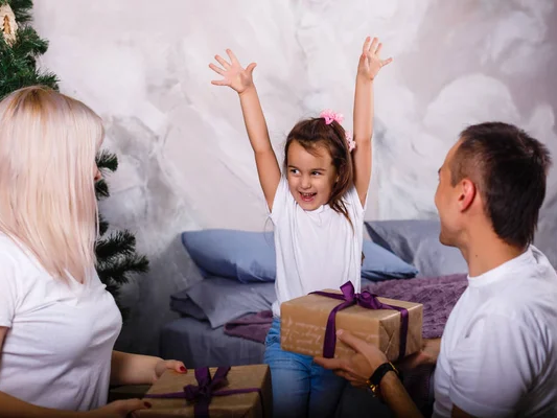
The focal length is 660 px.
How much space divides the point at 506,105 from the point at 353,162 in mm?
2488

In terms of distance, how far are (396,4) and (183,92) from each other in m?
1.41

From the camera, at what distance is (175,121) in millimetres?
3371

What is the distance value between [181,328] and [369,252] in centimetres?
102

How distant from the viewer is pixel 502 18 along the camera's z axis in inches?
164

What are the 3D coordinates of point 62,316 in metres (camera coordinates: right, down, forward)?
(-0.43, 0.21, 1.30)

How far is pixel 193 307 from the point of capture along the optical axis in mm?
2943

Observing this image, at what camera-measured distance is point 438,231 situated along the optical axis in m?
3.62

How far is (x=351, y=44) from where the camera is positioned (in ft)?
12.3

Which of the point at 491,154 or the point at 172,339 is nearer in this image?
the point at 491,154

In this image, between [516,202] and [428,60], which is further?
[428,60]

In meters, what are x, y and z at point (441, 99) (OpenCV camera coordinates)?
(0.99, -0.67, 4.04)

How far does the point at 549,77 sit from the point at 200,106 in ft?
7.91

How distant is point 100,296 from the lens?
56.9 inches

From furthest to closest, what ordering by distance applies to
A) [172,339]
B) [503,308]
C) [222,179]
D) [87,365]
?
[222,179]
[172,339]
[87,365]
[503,308]

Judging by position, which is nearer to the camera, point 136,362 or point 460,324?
point 460,324

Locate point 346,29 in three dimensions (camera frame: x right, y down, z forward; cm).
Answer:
(38, -101, 373)

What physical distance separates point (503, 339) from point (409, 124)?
299cm

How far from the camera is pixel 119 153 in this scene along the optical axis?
3277mm

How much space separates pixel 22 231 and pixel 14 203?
6 centimetres

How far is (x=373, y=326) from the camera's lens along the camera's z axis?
1.40 metres

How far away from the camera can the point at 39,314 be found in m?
1.27

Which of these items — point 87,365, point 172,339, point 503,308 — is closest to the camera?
point 503,308
